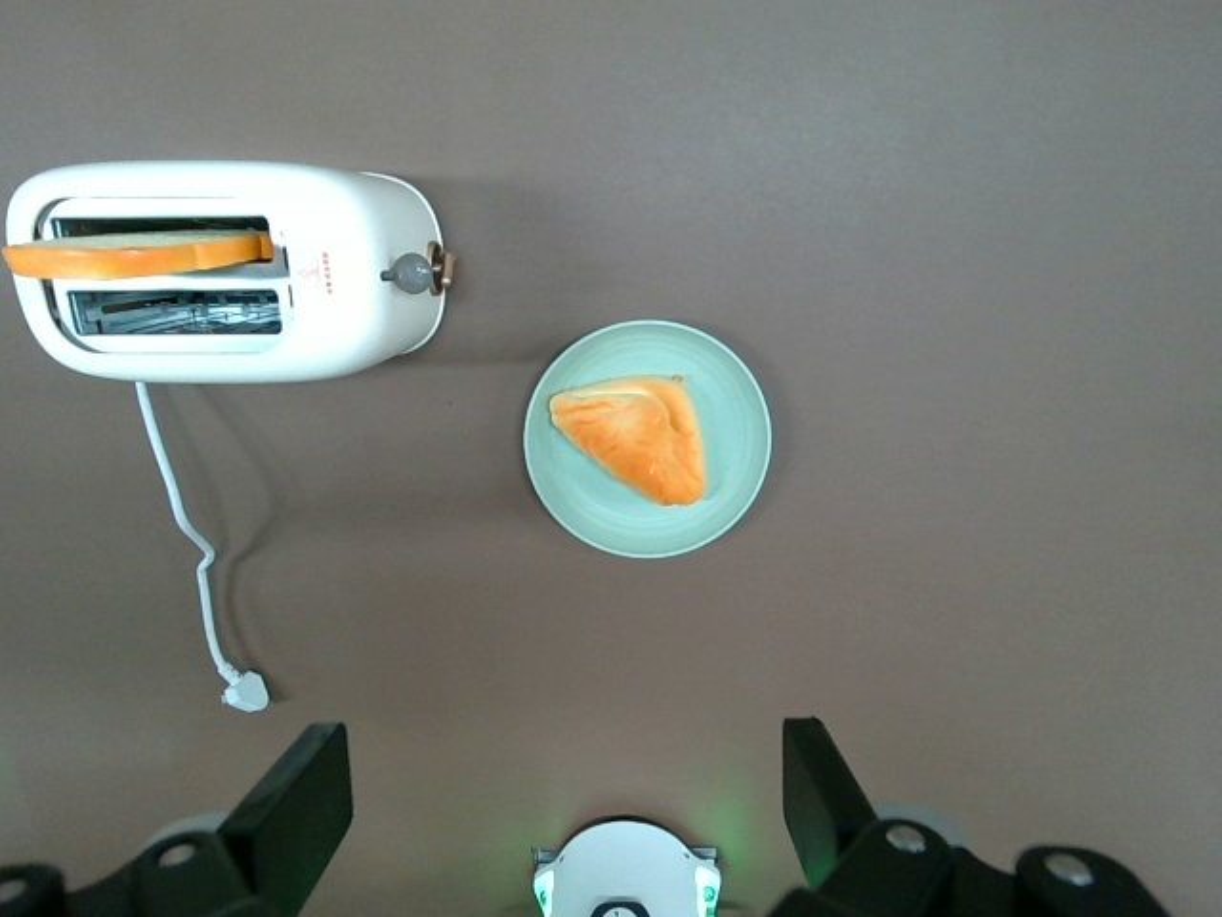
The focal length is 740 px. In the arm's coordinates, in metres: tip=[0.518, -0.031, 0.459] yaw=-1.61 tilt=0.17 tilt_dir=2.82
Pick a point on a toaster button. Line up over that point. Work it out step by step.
Toaster button: at (403, 270)
Going straight down, the gripper lands at: (636, 361)
Offset right in the picture ≈ -0.134 m
Offset up in the picture ≈ 0.081 m
Picture right, in the arm's axes = (cos(yaw), sin(yaw)) = (cos(-1.61), sin(-1.61)) = (-0.039, -0.999)
Picture up, in the arm's axes = (-sin(yaw), cos(yaw)) = (0.999, -0.039)
Move = offset right × picture right + offset up × picture up = -0.134 × (-0.039, -0.999) + 0.081 × (0.999, -0.039) = (0.086, 0.131) m
Goal = tip + move = (0.518, -0.031) + (0.086, 0.131) = (0.604, 0.100) m
Length of the move = √(0.086² + 0.131²) = 0.157 m
Already lined up (within 0.02 m)? 0.157 ≥ 0.02, so no
